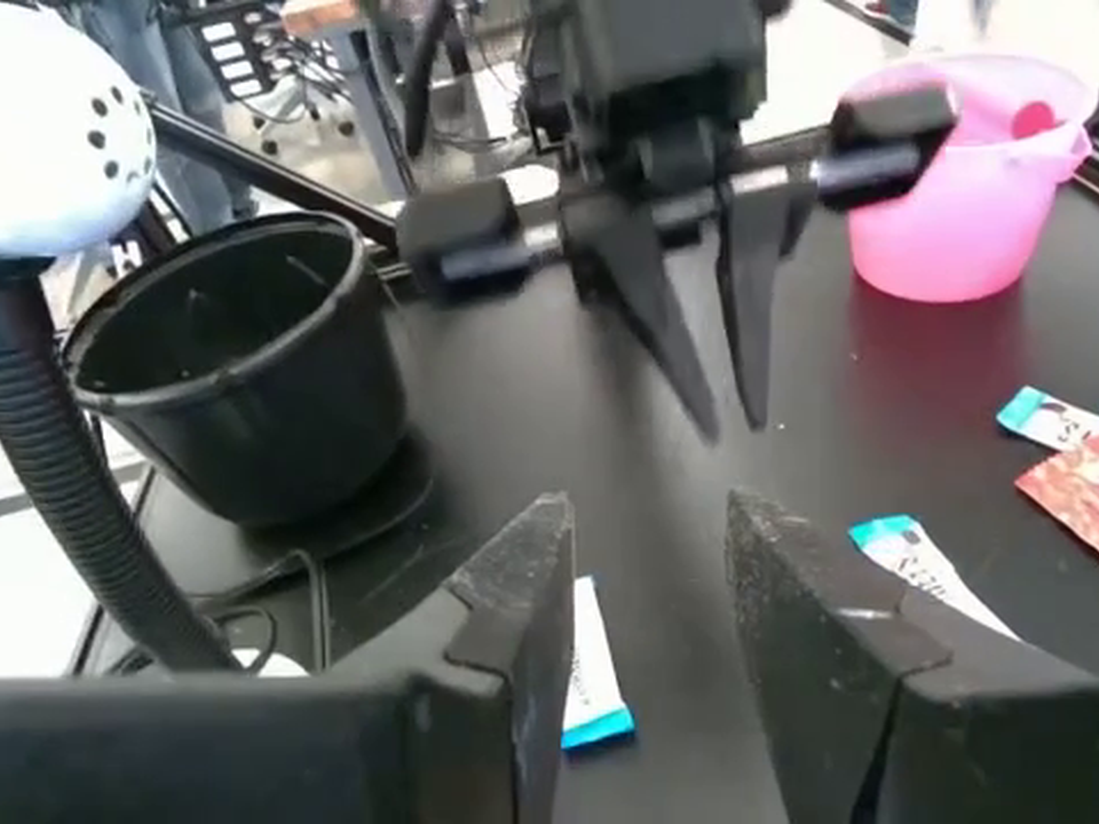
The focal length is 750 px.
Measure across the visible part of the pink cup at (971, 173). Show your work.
True size ≈ 17.0 cm
Edge pixels: (970, 56), (974, 298)
Size in pixels = √((974 - 970)² + (298 - 56)²) = 242 px
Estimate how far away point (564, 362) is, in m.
0.53
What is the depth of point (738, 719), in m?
0.32
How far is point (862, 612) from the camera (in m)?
0.07
